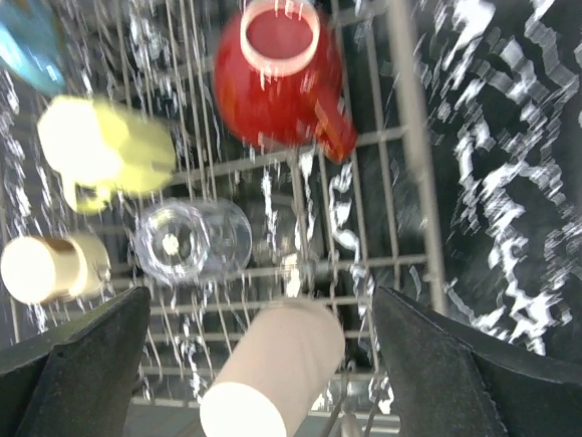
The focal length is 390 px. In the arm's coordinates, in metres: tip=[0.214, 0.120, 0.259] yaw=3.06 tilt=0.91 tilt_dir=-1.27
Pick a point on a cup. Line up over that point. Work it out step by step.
Cup: at (286, 359)
Going straight down, the gripper lands at: (377, 253)
Offset right in the picture: about -0.037 m
Offset up in the picture: about -0.064 m
Picture right, in the arm's axes = (cos(yaw), sin(yaw)) = (cos(3.06), sin(3.06)) = (-0.997, 0.082)
Picture up, in the arm's axes = (-sin(yaw), cos(yaw)) = (-0.082, -0.997)
Move = offset right * picture right + offset up * picture up = -0.037 * (-0.997, 0.082) + (-0.064) * (-0.082, -0.997) = (0.042, 0.061) m
New position = tip + move = (0.214, 0.120) + (0.042, 0.061) = (0.256, 0.181) m
Distance to move = sqrt(0.042^2 + 0.061^2) = 0.074 m
Already lined up (within 0.02 m)? 0.074 >= 0.02, so no
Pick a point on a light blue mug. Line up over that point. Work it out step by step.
Light blue mug: at (18, 32)
Going straight down, the gripper lands at: (377, 253)
Offset right in the picture: about -0.300 m
Offset up in the picture: about 0.209 m
Picture right, in the arm's axes = (cos(yaw), sin(yaw)) = (cos(3.06), sin(3.06)) = (-0.997, 0.082)
Picture up, in the arm's axes = (-sin(yaw), cos(yaw)) = (-0.082, -0.997)
Move = offset right * picture right + offset up * picture up = -0.300 * (-0.997, 0.082) + 0.209 * (-0.082, -0.997) = (0.282, -0.233) m
New position = tip + move = (0.214, 0.120) + (0.282, -0.233) = (0.496, -0.113) m
Distance to move = sqrt(0.282^2 + (-0.233)^2) = 0.366 m
Already lined up (within 0.02 m)? 0.366 >= 0.02, so no
